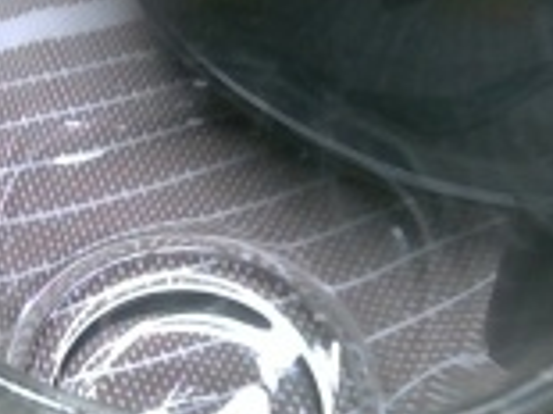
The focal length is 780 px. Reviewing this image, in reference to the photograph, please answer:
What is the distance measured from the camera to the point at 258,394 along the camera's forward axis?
125mm

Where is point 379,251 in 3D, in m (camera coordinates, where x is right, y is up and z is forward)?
(0.016, -0.007, 0.128)

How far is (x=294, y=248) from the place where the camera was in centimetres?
13.9

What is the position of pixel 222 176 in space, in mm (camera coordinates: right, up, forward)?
(-11, 6, 146)

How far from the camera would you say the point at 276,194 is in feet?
0.468

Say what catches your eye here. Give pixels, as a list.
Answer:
- glass (244,233)

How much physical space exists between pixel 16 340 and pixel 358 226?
59 mm

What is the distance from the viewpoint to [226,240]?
0.463ft

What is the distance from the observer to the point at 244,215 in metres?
0.143

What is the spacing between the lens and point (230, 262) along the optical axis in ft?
0.458

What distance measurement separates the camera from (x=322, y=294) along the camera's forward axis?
0.134m

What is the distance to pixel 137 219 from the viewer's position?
0.140 m
